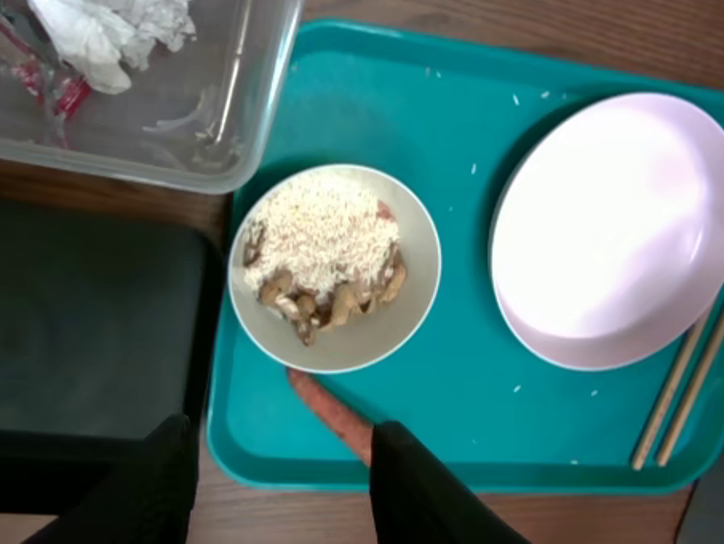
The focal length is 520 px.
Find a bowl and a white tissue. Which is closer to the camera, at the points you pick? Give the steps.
Bowl: at (620, 221), depth ≈ 35.7 cm
White tissue: at (112, 10), depth ≈ 24.3 cm
Depths: 24.3 < 35.7
Closer to the camera: white tissue
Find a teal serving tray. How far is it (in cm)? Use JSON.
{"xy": [432, 109], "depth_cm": 31.8}
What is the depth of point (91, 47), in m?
0.23
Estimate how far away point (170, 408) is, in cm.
34.0
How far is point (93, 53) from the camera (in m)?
0.23
